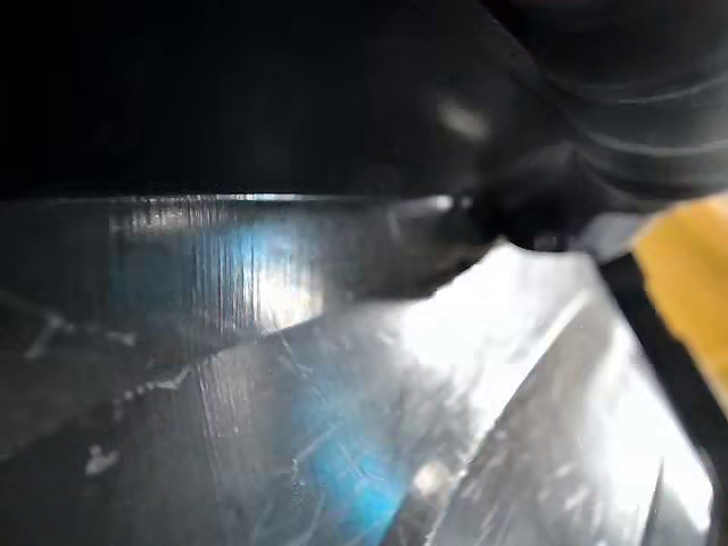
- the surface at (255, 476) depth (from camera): 3 inches.
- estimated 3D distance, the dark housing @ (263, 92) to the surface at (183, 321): 2 inches.
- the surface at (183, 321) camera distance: 3 inches.
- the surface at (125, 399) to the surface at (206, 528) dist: 1 inch.
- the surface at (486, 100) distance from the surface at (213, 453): 3 inches.
